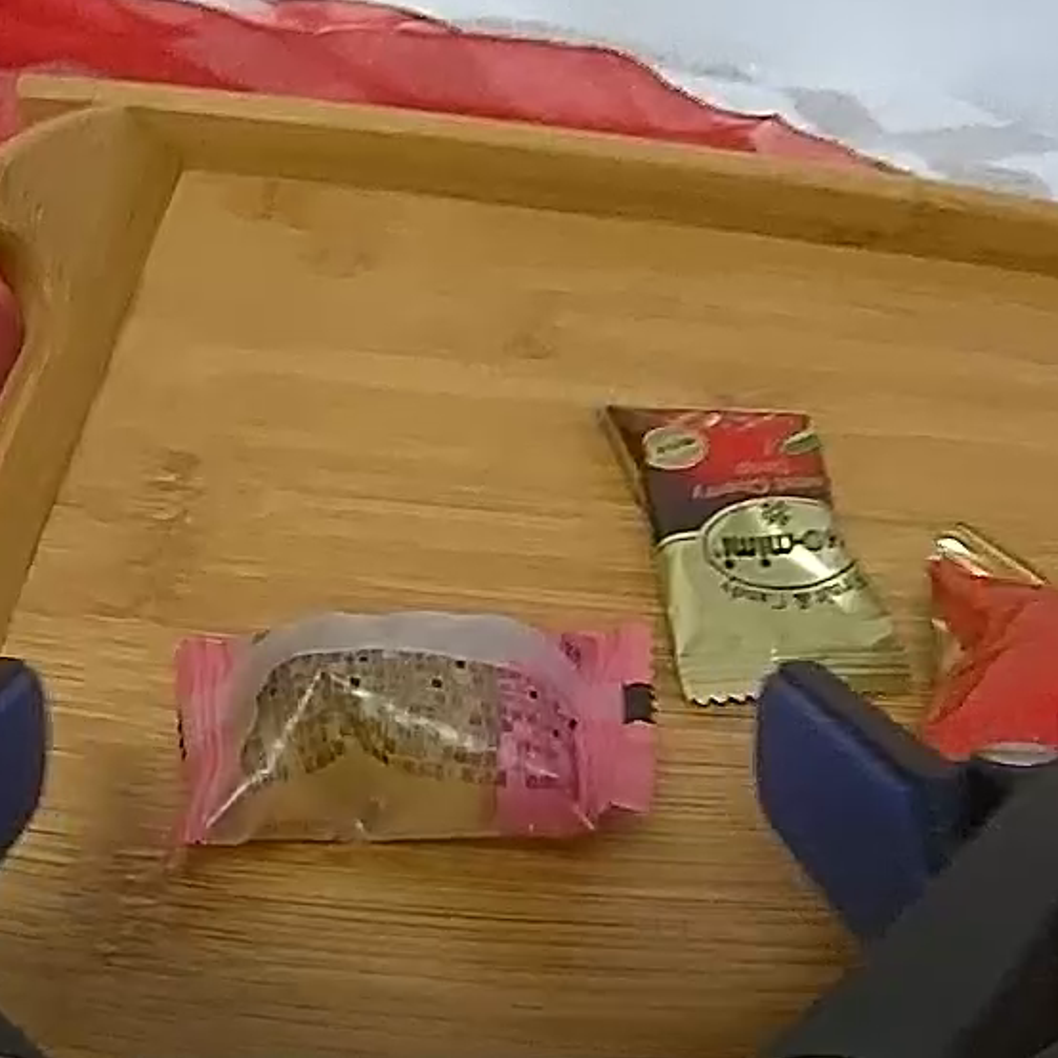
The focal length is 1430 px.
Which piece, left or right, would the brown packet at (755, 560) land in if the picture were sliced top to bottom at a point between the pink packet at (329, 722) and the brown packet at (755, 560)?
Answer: right
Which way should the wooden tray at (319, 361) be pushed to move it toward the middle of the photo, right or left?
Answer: right
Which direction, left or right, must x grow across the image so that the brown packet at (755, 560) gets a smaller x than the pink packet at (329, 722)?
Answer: left
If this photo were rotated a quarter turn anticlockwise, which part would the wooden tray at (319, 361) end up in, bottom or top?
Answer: bottom
